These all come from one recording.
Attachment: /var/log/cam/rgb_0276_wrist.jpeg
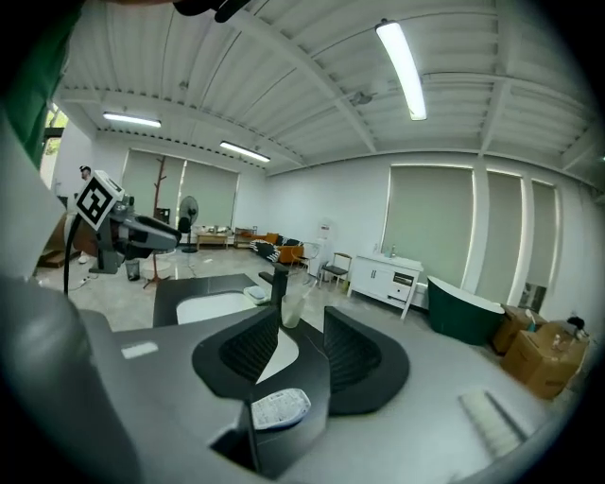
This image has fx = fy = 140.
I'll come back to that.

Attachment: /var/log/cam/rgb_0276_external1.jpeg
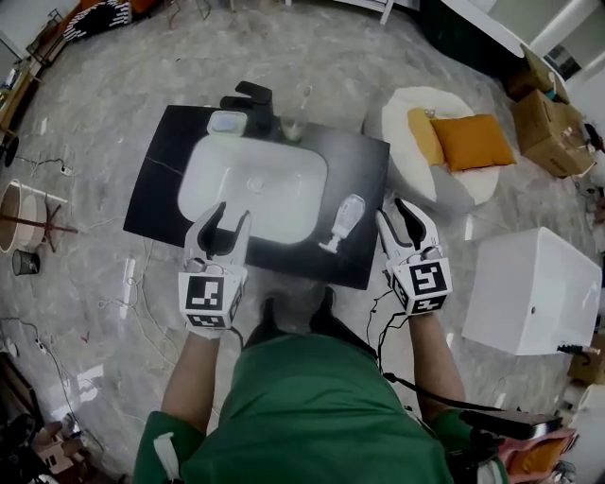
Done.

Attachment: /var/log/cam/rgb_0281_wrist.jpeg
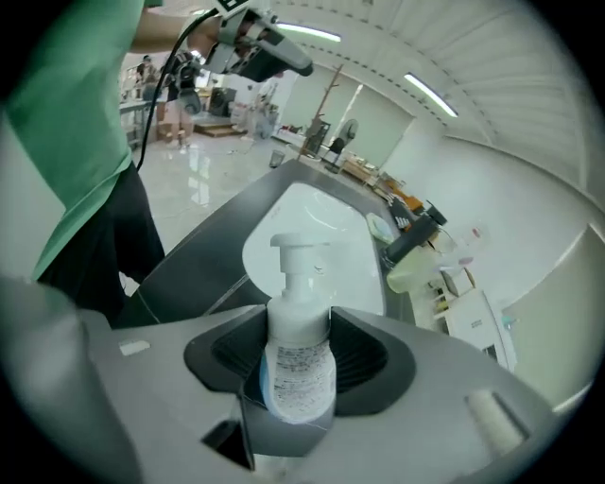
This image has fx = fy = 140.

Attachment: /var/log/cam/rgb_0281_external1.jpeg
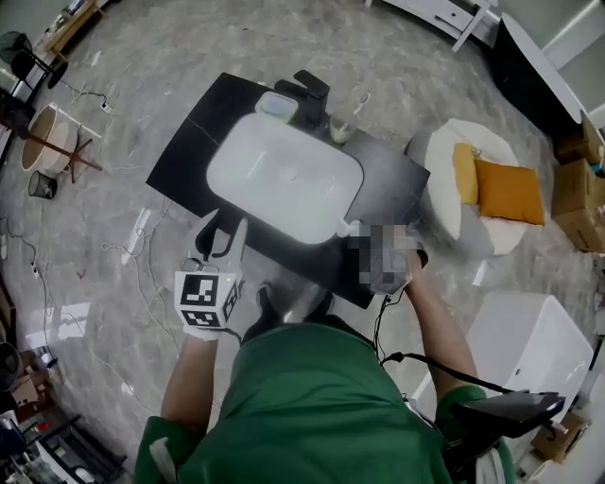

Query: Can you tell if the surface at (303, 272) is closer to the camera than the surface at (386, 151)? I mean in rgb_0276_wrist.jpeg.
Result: Nope.
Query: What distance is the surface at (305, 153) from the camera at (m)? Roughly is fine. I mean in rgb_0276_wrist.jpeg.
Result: 3.2 metres.
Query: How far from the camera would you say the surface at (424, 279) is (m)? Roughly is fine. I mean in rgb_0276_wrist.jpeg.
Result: 1.9 metres.
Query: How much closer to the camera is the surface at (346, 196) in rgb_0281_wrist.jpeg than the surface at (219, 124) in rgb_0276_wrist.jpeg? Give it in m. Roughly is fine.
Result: 1.4 metres.
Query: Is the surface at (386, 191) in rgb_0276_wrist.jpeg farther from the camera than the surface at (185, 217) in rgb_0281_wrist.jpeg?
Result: Yep.
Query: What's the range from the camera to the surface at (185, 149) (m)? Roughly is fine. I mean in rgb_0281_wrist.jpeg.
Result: 1.8 metres.
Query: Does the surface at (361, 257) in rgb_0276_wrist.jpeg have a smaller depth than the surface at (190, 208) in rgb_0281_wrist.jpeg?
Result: Nope.
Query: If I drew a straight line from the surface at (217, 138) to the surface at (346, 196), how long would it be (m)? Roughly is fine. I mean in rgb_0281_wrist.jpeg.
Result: 3.3 metres.
